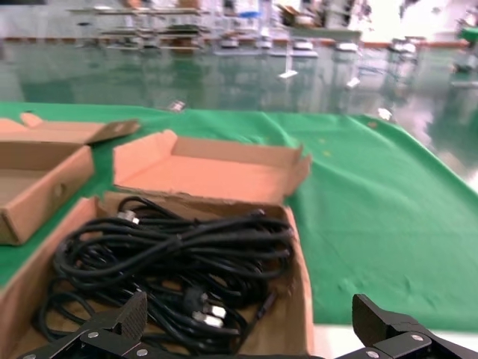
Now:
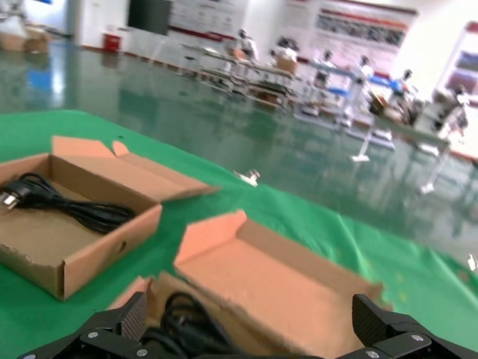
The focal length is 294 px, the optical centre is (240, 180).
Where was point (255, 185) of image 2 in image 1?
[181, 111]
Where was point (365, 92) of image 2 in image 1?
[274, 7]
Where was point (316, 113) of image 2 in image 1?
[235, 44]
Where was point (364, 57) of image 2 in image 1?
out of view
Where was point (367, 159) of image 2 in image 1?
[295, 73]
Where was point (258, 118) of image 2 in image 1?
[181, 67]
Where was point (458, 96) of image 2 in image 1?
out of view
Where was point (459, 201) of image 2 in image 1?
[385, 86]
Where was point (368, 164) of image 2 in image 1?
[299, 78]
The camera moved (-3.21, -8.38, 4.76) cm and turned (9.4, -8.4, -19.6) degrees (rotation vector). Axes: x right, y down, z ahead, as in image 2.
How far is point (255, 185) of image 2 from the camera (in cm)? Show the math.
Same point in image 1: (181, 111)
Lens distortion: small
Corrected for the turn = (181, 111) rotated by (-9.4, 8.4, 19.6) degrees = (242, 152)
Shift in y = 152 - 185 = -33 px
Pixels from centre = 152 - 180 = -28 px
Depth = (focal length * move down - pixels from centre * move ahead) / shift = (294 * (-8.38) - (-28) * 4.76) / (-33) = (-2463.72 - (-133.28)) / (-33) = -2330.44 / (-33) = 70.6 cm
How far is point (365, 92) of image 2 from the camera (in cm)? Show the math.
Same point in image 1: (274, 7)
Lens distortion: small
Corrected for the turn = (274, 7) rotated by (-9.4, 8.4, 19.6) degrees = (361, 88)
Shift in x = 361 - 365 = -4 px, too small to triangulate
Estimated depth ≈ 426.3 cm
